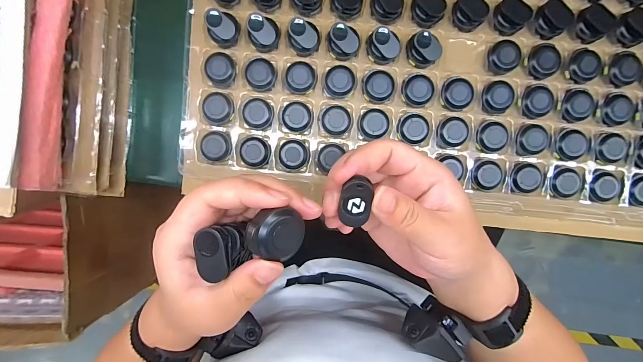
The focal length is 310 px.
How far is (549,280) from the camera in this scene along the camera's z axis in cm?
108.8

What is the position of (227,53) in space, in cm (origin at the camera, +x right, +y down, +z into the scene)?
(-8.7, -11.9, 28.9)

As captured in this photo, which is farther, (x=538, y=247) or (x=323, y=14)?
(x=538, y=247)

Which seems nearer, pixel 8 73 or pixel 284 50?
pixel 8 73

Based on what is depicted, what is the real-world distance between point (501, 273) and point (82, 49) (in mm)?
378

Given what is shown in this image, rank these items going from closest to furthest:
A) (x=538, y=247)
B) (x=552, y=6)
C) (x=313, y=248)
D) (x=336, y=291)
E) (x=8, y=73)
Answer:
(x=8, y=73), (x=552, y=6), (x=336, y=291), (x=313, y=248), (x=538, y=247)

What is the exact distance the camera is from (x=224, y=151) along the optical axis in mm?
294

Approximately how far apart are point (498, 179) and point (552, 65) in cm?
11.5

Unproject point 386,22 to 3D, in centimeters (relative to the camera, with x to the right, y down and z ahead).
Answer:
(6.0, -14.6, 28.5)

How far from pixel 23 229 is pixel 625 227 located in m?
1.122

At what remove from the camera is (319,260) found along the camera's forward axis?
0.419m

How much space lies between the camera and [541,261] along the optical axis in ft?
3.529

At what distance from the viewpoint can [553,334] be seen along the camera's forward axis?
27.2 centimetres

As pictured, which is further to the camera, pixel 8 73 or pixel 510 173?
pixel 510 173

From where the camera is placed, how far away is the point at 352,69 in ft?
0.946

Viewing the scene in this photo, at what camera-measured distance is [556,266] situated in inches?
42.13

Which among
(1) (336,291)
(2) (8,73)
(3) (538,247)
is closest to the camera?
(2) (8,73)

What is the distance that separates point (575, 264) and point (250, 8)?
131.5 cm

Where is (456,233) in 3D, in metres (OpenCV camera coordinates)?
(0.078, 0.030, 0.176)

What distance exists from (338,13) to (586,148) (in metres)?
0.265

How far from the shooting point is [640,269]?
1064mm

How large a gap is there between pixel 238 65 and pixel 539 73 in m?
0.280

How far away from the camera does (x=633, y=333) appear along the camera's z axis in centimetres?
113.1
